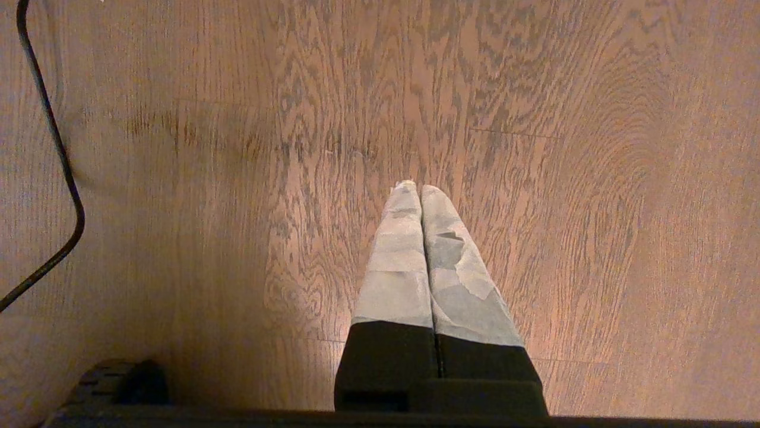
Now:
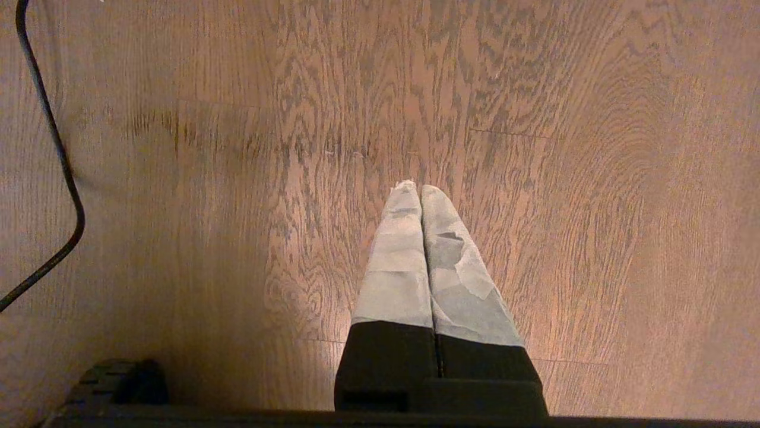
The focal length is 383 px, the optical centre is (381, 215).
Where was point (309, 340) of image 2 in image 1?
[309, 340]
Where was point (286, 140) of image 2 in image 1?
[286, 139]
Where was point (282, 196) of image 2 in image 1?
[282, 195]
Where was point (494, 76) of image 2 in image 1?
[494, 75]
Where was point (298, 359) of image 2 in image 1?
[298, 358]
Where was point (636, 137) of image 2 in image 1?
[636, 136]
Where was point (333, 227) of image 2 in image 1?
[334, 226]
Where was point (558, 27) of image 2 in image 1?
[557, 26]
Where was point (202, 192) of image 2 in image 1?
[202, 192]
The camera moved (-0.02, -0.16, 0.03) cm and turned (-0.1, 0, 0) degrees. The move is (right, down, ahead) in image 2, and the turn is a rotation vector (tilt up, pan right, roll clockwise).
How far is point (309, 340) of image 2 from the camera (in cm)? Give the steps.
Match in image 1: (309, 340)
Lens distortion: small
With the camera's turn undone = (309, 340) rotated by (0.1, 0, 0) degrees = (309, 339)
Shift in y = 339 - 340 = -1 px, too small to triangulate
Estimated depth ~ 54.3 cm
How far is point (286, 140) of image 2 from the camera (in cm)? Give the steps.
Match in image 1: (286, 139)
Lens distortion: small
With the camera's turn undone = (286, 139) rotated by (0.1, 0, 0) degrees = (286, 138)
Shift in y = 138 - 140 = -2 px, too small to triangulate
Estimated depth ~ 49.6 cm
